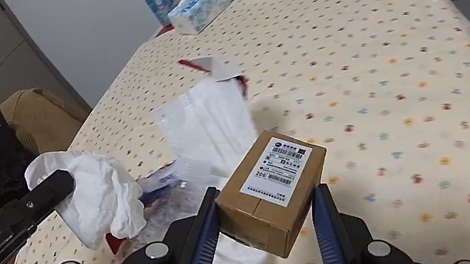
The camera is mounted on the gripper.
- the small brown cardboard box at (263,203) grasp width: 1.3 inches.
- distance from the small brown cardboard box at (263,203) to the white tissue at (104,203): 5.0 inches.
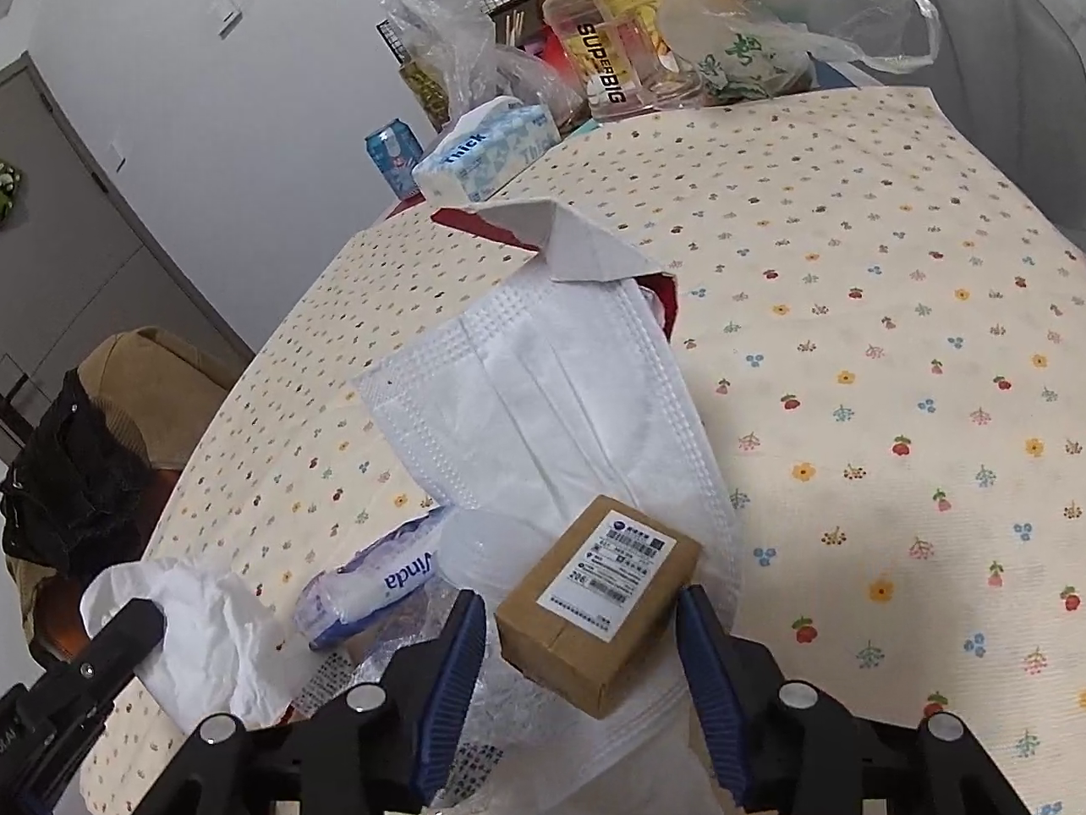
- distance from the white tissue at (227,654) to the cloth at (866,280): 11.9 inches.
